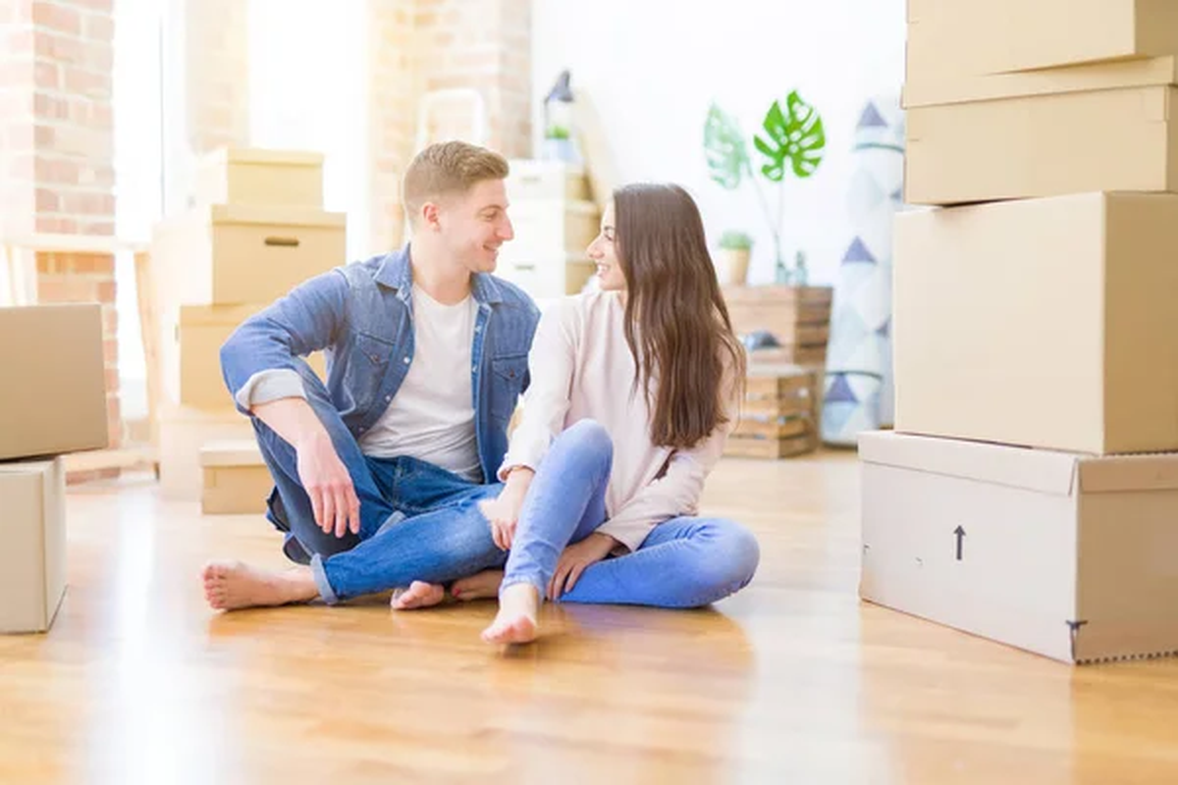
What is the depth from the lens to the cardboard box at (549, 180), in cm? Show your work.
Opposite edges: (508, 179), (588, 181)
Physical size parallel to the image plane ≈ 29.6 cm
Size in the image = √((588 - 508)² + (181 - 179)²) = 80 px
Focal length ≈ 1490 px
Depth = focal length × physical size / size in the image = 1490 × 29.6 / 80 = 551.3 cm
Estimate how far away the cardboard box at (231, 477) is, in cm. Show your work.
Opposite edges: (201, 482), (273, 482)
Physical size parallel to the image plane ≈ 16.9 cm
Size in the image = 273 - 201 = 72 px
Depth = focal length × physical size / size in the image = 1490 × 16.9 / 72 = 349.7 cm
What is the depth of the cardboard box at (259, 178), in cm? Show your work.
Opposite edges: (195, 174), (323, 180)
Physical size parallel to the image plane ≈ 33.5 cm
Size in the image = √((323 - 195)² + (180 - 174)²) = 128 px
Depth = focal length × physical size / size in the image = 1490 × 33.5 / 128 = 390.0 cm
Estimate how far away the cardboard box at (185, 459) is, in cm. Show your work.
Opposite edges: (157, 443), (253, 443)
Physical size parallel to the image plane ≈ 24.4 cm
Size in the image = 253 - 157 = 96 px
Depth = focal length × physical size / size in the image = 1490 × 24.4 / 96 = 378.7 cm
